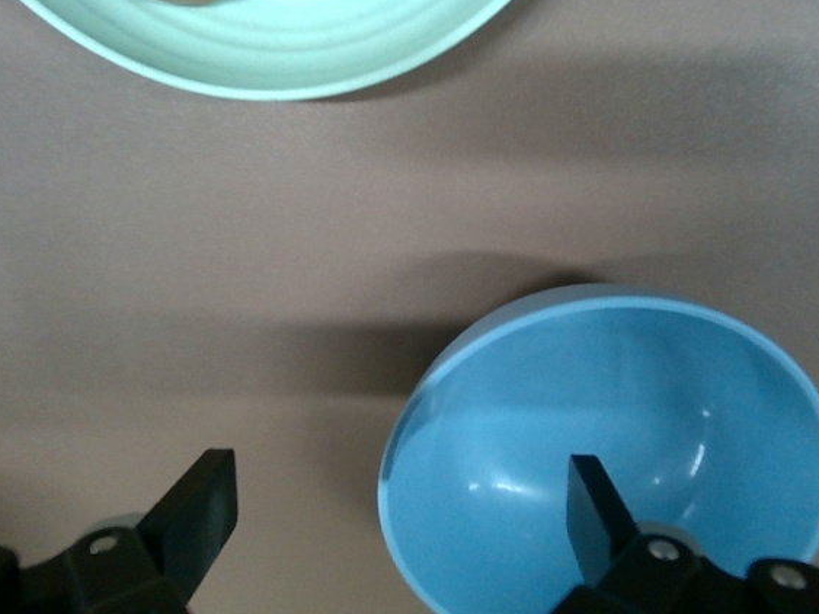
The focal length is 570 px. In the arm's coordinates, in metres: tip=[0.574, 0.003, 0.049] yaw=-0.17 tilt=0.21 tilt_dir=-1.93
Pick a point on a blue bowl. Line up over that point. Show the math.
Blue bowl: pixel (710, 431)
Spot straight below the gripper: (407, 455)
Gap right in the picture ~ 0.105 m
Gap up in the picture ~ -0.007 m, ignoring height (the point only appears above the landing spot because of the viewpoint)
Picture right, in the arm's axes = (cos(yaw), sin(yaw)) = (cos(-0.17), sin(-0.17)) = (0.986, -0.169)
Picture up, in the arm's axes = (-sin(yaw), cos(yaw)) = (0.169, 0.986)
Move = gap right * picture right + gap up * picture up = 0.105 * (0.986, -0.169) + (-0.007) * (0.169, 0.986) = (0.102, -0.025) m
New position = tip + move = (0.574, 0.003) + (0.102, -0.025) = (0.676, -0.022) m
Distance to move = sqrt(0.102**2 + (-0.025)**2) = 0.105 m
Already lined up (within 0.02 m)? 0.105 >= 0.02, so no
